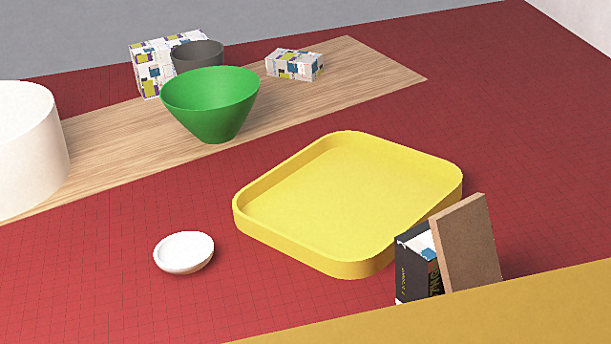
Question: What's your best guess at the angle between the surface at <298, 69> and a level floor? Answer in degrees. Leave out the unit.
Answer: 90

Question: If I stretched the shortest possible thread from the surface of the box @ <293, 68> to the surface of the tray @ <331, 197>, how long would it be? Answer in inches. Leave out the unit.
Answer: 7.5

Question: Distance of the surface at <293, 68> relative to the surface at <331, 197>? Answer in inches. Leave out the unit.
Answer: 12.5

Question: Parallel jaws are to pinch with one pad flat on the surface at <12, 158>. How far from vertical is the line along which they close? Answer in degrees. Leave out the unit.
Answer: 89

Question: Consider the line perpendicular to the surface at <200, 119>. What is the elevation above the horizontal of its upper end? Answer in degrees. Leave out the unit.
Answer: 26

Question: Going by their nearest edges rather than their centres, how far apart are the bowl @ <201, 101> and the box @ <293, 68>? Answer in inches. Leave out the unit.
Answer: 4.8

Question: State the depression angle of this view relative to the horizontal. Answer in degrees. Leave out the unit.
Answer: 32

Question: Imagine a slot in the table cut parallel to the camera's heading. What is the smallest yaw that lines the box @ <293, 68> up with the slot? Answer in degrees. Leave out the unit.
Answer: 59

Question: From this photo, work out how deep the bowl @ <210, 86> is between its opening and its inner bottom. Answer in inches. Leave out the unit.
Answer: 2.6

